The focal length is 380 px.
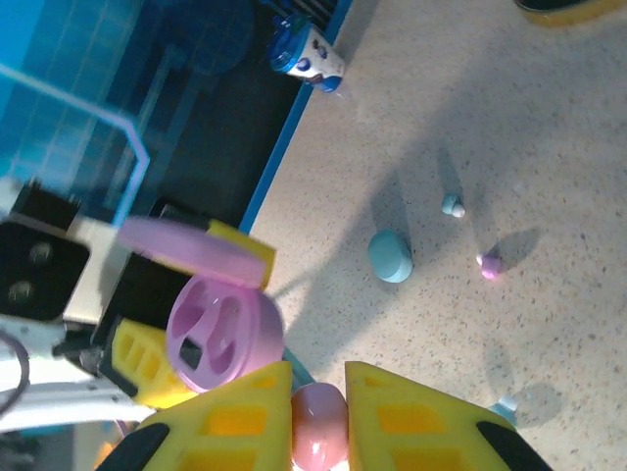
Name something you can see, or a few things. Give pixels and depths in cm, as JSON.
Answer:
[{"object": "bud", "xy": [318, 432], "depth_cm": 8.0}]

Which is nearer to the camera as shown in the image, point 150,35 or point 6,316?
point 6,316

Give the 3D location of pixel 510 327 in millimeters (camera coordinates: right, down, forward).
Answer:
(159, 71, 309)

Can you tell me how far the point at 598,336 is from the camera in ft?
0.86

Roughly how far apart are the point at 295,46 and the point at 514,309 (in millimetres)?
478

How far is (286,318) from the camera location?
0.55m

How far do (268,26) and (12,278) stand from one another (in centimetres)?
68.9

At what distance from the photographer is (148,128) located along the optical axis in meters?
0.66

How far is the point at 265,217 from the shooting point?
69.4cm

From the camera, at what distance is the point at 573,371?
267 millimetres

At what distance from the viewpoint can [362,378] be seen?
3.14 inches

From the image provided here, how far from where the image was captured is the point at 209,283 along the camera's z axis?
14.2cm

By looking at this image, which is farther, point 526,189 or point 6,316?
point 526,189

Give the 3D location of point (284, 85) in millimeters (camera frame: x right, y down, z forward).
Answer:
(-60, -304, 759)

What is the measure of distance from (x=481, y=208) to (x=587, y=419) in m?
0.19

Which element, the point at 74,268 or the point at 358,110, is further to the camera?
the point at 358,110

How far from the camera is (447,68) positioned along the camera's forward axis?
17.92 inches

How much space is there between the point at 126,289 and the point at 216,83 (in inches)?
23.29
